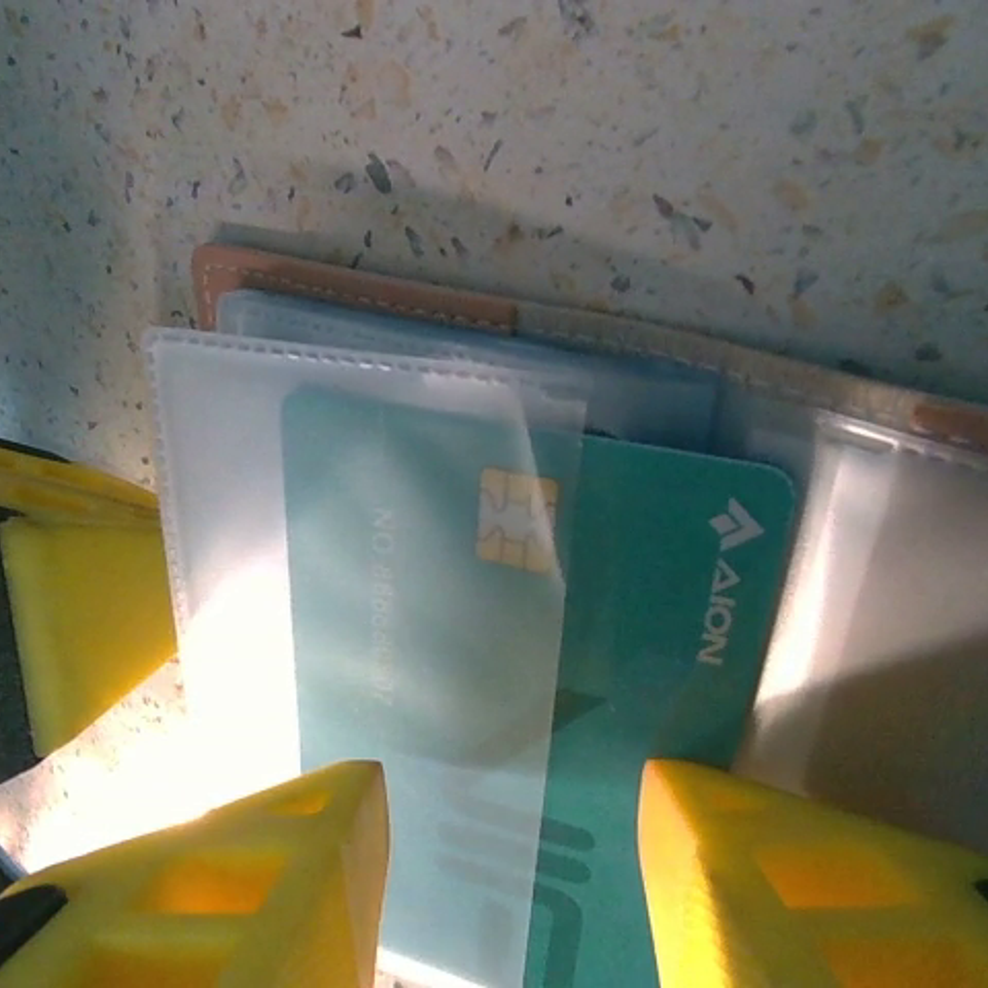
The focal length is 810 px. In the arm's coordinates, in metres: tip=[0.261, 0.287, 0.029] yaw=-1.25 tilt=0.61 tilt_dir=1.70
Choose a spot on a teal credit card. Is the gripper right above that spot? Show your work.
Teal credit card: pixel (523, 606)
Spot straight below the gripper: (561, 752)
Gap right in the picture ≈ -0.005 m
Gap up in the picture ≈ 0.020 m
Picture right, in the arm's axes = (cos(yaw), sin(yaw)) = (cos(-1.25), sin(-1.25)) = (0.315, -0.949)
Picture up, in the arm's axes = (-sin(yaw), cos(yaw)) = (0.949, 0.315)
Move = gap right · picture right + gap up · picture up = -0.005 · (0.315, -0.949) + 0.020 · (0.949, 0.315) = (0.017, 0.011) m
Target = tip + move = (0.261, 0.287) + (0.017, 0.011) = (0.278, 0.298) m
Length of the move = √(0.017² + 0.011²) = 0.02025 m
Lined up (within 0.02 m)? 0.02025 ≥ 0.02, so no
